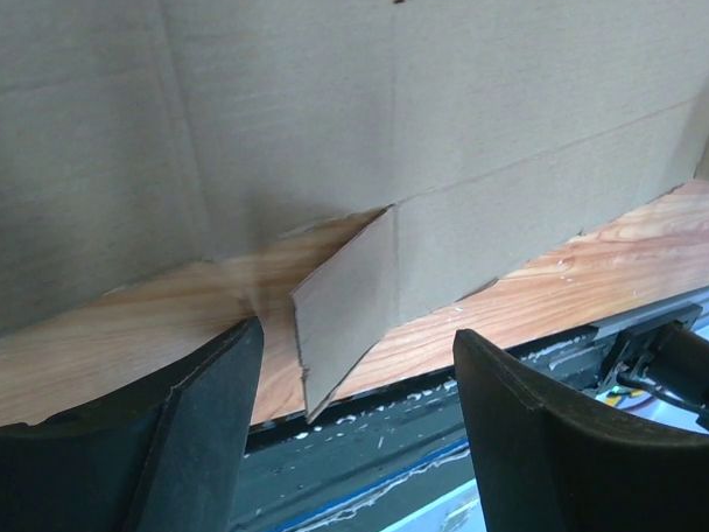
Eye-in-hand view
- camera range to the spot at pixel [422, 159]: 156 millimeters
- camera range to the spot at pixel [679, 152]: 276 millimeters
- camera range to the spot at pixel [528, 183]: 200 millimeters
- camera range to the spot at pixel [573, 438]: 64 millimeters
